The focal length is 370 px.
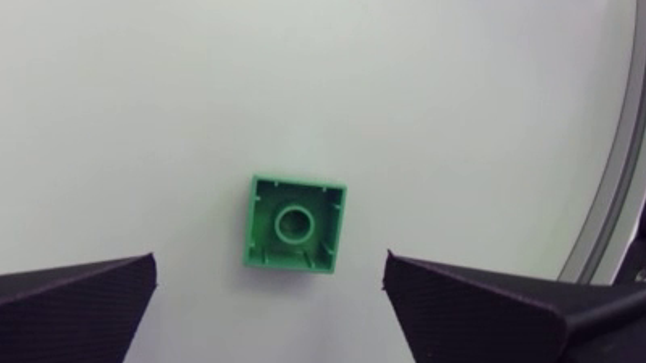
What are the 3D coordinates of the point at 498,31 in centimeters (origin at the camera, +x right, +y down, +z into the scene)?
(8.8, -7.1, 15.4)

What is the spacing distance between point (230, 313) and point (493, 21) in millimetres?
181

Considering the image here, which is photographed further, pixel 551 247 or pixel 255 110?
pixel 551 247

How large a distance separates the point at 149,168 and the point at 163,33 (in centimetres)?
5.5

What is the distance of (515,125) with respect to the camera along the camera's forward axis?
0.160 m

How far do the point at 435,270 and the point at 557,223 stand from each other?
13.7 centimetres

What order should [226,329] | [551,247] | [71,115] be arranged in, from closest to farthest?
[71,115], [226,329], [551,247]

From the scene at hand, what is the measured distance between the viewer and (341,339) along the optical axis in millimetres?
155

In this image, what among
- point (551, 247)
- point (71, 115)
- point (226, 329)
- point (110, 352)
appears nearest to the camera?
point (110, 352)

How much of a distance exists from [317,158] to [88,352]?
10.6cm

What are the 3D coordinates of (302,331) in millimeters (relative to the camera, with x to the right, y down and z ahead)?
(-7, 66, 151)

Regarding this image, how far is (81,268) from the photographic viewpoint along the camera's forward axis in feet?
0.223

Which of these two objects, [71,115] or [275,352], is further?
[275,352]

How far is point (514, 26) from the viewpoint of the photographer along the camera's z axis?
155 mm

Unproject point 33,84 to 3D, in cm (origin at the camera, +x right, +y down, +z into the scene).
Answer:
(-12.4, -4.2, 11.8)

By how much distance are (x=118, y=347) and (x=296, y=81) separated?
0.112m

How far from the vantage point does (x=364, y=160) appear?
0.148m

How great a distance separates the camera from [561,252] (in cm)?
17.5

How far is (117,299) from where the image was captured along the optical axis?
3.03 inches

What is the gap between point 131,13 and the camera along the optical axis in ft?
0.405

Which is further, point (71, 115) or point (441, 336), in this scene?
point (71, 115)

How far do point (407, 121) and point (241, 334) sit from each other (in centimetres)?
11.5

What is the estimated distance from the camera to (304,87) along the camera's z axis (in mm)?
140
